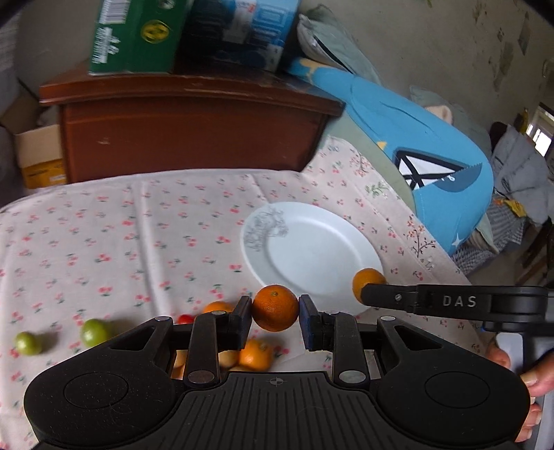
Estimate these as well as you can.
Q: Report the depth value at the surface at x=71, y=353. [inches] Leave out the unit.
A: 6.5
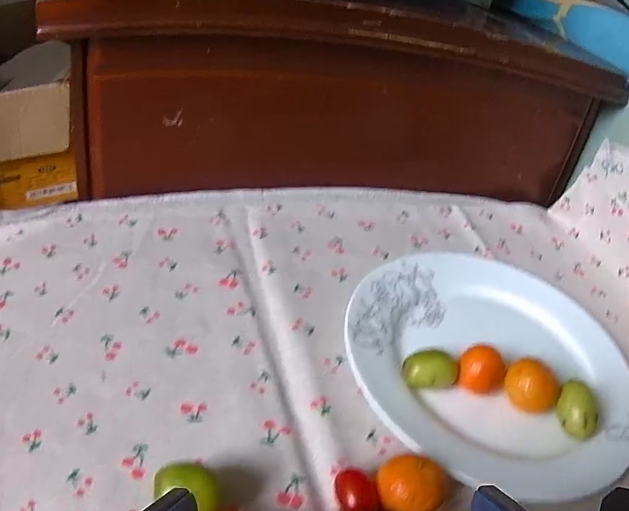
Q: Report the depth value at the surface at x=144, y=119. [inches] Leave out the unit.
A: 14.5
